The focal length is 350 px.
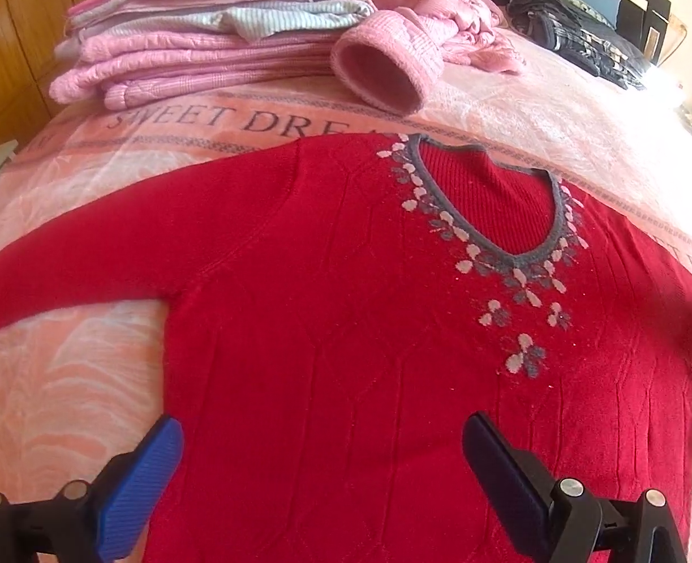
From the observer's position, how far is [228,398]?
0.574ft

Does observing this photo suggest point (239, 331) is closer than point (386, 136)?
Yes

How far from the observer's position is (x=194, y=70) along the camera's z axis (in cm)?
36.2

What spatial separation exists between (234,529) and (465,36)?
0.83 metres

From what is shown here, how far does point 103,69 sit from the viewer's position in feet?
1.00

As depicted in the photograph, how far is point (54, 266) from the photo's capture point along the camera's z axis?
0.713 feet

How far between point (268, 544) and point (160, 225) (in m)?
0.24

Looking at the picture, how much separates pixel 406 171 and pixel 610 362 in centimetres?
23.2

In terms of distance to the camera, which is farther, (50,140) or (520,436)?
(50,140)

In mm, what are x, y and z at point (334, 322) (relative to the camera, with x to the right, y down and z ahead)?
(-7, 25, 207)

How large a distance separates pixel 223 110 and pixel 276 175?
15.1cm

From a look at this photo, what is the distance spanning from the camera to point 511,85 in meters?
0.49

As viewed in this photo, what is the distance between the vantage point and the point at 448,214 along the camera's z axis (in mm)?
268

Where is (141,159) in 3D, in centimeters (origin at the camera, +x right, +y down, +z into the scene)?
(-20.7, -13.2, 29.9)

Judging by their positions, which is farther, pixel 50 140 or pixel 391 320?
pixel 50 140

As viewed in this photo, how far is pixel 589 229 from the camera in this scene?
0.28 meters

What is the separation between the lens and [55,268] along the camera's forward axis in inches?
8.51
